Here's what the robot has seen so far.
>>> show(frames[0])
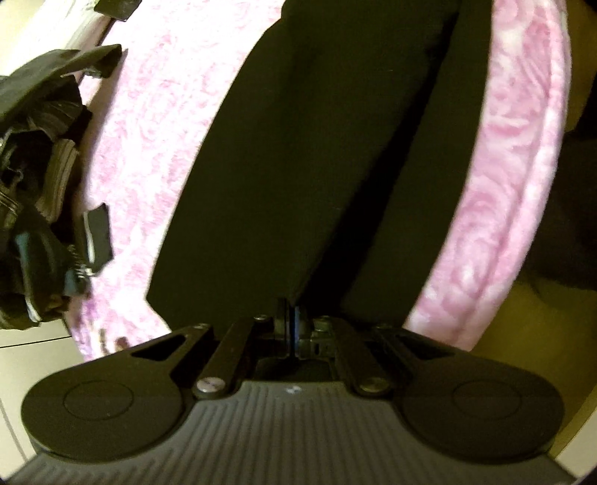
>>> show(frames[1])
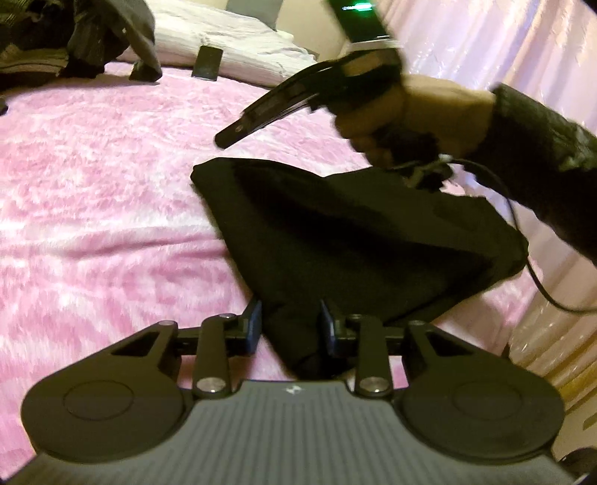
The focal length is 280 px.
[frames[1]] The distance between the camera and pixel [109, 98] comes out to 39 centimetres.
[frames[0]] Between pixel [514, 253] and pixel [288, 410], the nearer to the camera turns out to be pixel [288, 410].
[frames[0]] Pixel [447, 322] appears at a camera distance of 16 centimetres.
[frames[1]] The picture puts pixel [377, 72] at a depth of 20 centimetres.
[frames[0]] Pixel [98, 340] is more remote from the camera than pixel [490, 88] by 24 centimetres.
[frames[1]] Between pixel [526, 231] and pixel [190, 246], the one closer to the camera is pixel [190, 246].
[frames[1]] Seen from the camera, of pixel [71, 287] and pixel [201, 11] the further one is pixel [201, 11].
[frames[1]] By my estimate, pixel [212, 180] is 24 centimetres from the camera.
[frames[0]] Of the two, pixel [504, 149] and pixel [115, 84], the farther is pixel [115, 84].
